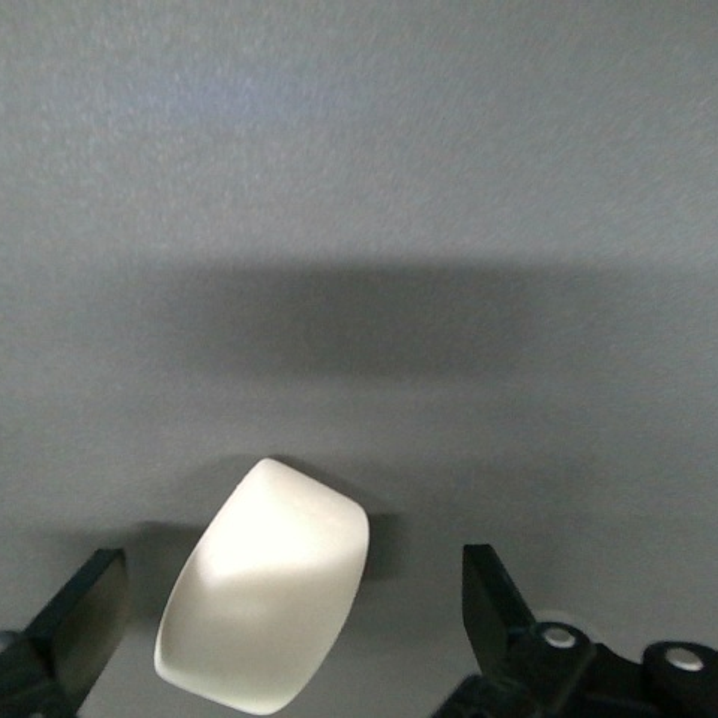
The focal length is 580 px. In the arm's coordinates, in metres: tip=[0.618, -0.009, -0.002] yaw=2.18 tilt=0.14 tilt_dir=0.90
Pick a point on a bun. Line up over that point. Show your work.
Bun: pixel (265, 591)
Where the gripper would land: (297, 584)
Gap right in the image ≈ -0.007 m
Gap up in the image ≈ 0.013 m
Image right, in the arm's axes = (cos(yaw), sin(yaw)) = (cos(2.18), sin(2.18)) = (-0.572, 0.820)
Image up, in the arm's axes = (-sin(yaw), cos(yaw)) = (-0.820, -0.572)
Move = gap right × image right + gap up × image up = -0.007 × (-0.572, 0.820) + 0.013 × (-0.820, -0.572) = (-0.007, -0.013) m
New position = tip + move = (0.618, -0.009) + (-0.007, -0.013) = (0.611, -0.022) m
Length of the move = √((-0.007)² + (-0.013)²) = 0.015 m
Lined up to begin with (within 0.02 m)? 0.015 < 0.02, so yes
